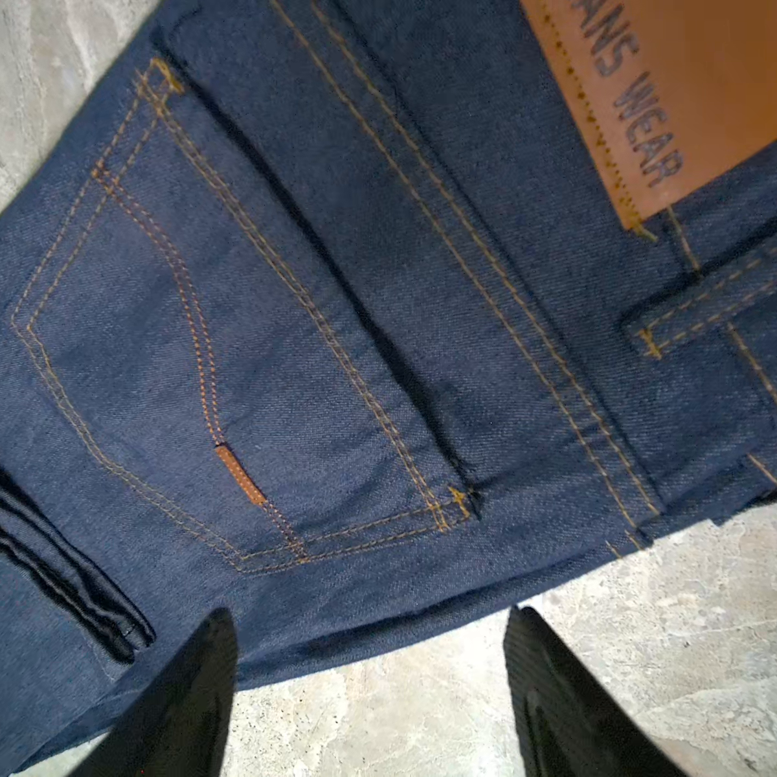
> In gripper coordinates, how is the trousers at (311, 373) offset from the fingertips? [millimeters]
18mm to the left, 21mm up and 80mm forward in the gripper frame.
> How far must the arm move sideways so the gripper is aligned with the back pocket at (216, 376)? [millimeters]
Maybe 57mm to the left.
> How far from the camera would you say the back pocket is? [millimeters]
Roughly 173mm from the viewpoint.
